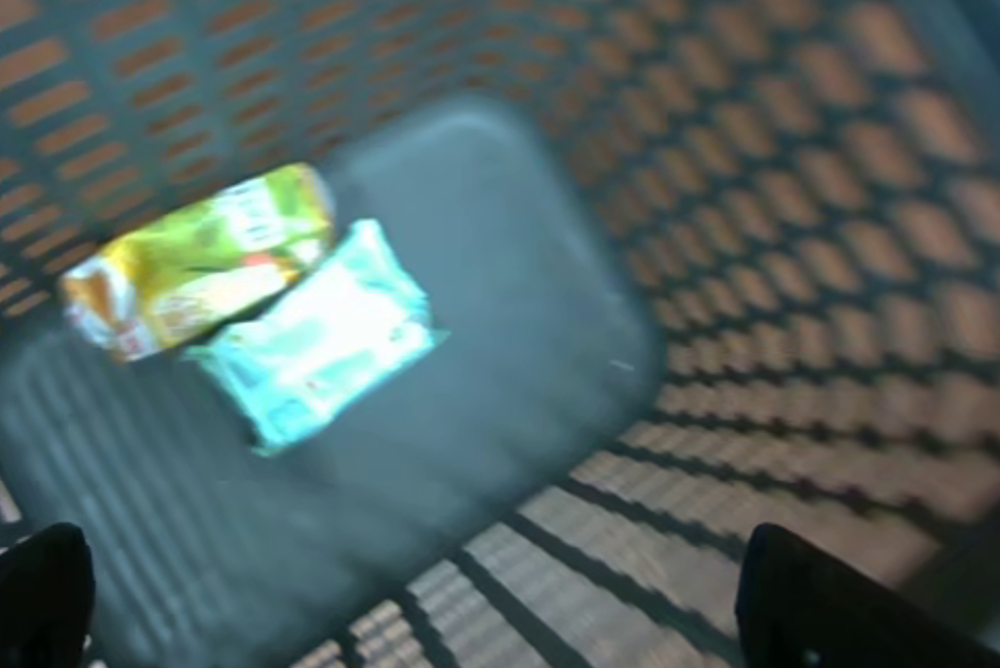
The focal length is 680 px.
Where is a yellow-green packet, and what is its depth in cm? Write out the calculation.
Pixel: (198, 259)
Edges: (76, 326), (329, 205)
Size in the image = √((329 − 76)² + (326 − 205)²) = 280 px
Physical size ≈ 13.7 cm
Depth = focal length × physical size / size in the image = 680 × 13.7 / 280 = 33.3 cm
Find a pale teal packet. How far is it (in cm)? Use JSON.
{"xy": [321, 334], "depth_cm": 36.0}
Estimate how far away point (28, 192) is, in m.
0.264
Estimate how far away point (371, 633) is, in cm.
33.4
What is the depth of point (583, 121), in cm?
38.0
